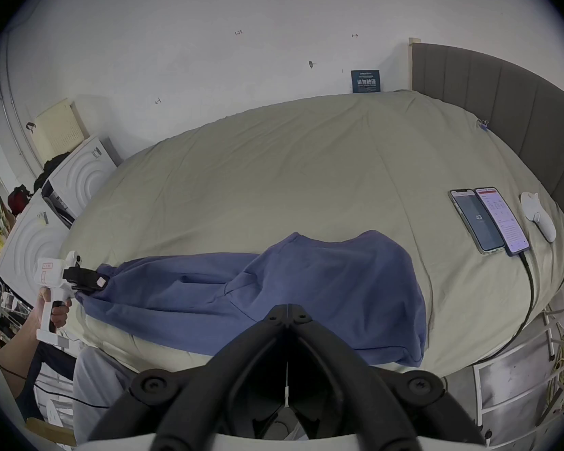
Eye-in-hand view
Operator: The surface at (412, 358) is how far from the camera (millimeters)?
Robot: About 138 mm
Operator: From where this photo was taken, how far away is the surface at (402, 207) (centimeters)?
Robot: About 29.3 cm
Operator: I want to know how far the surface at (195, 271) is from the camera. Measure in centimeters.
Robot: About 28.2 cm
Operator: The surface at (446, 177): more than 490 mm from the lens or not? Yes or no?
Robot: No
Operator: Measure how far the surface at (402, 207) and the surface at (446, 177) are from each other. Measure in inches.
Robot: About 6.4 in
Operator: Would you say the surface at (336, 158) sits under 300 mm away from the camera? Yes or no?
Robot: No
